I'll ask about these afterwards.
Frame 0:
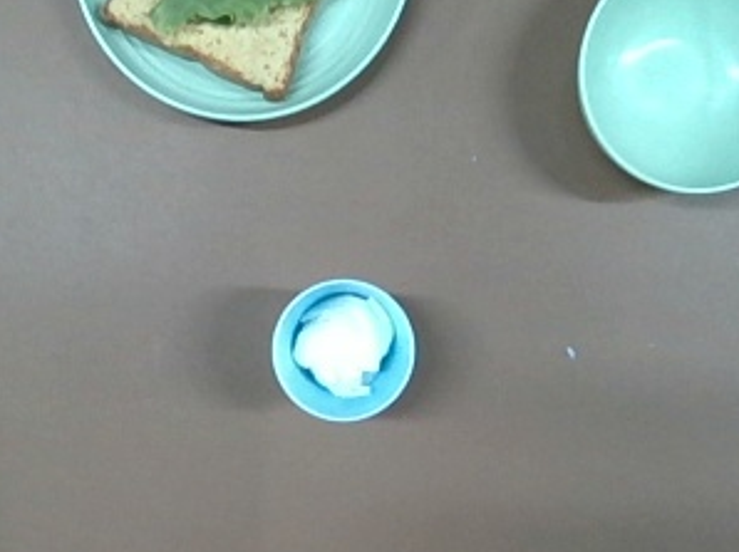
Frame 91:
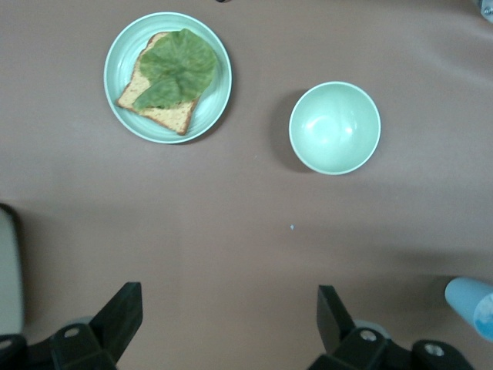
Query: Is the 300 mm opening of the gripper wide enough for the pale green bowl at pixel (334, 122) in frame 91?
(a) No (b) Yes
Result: (b)
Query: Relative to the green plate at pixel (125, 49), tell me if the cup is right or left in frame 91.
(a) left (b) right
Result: (b)
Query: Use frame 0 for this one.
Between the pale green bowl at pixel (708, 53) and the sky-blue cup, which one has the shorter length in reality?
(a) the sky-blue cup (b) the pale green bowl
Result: (a)
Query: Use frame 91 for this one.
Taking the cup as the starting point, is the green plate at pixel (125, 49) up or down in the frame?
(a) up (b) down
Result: (a)
